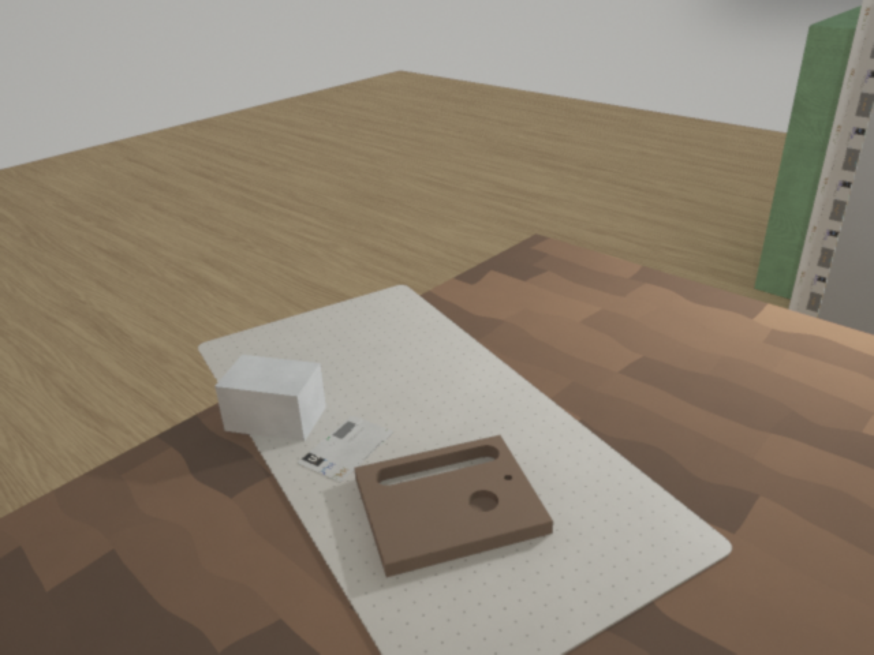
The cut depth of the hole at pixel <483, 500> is 8mm.
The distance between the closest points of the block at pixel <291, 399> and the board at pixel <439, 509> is 80mm.
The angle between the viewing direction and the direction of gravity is 59 deg.
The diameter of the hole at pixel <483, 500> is 26mm.
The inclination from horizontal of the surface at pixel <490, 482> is 0 deg.
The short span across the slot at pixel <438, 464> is 24mm.
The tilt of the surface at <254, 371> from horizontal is 0 deg.
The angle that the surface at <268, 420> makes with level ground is 90 deg.
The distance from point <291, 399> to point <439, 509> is 186mm.
